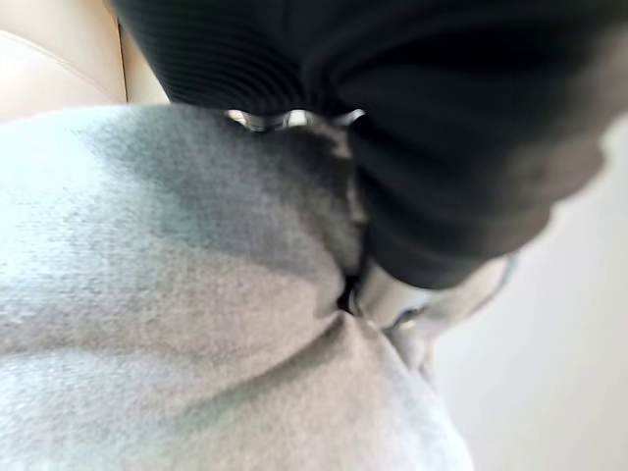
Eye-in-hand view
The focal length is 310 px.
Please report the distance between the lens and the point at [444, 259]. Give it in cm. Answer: The camera is 6.9 centimetres from the point at [444, 259].
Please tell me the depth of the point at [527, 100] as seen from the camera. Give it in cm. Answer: The depth is 4.5 centimetres.
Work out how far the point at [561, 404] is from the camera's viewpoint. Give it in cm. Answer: Roughly 46.1 centimetres.
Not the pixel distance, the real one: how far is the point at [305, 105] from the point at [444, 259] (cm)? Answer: It's about 5.2 centimetres.
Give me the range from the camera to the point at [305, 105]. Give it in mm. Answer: I'd estimate 80 millimetres.
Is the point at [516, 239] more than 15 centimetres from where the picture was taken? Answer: no
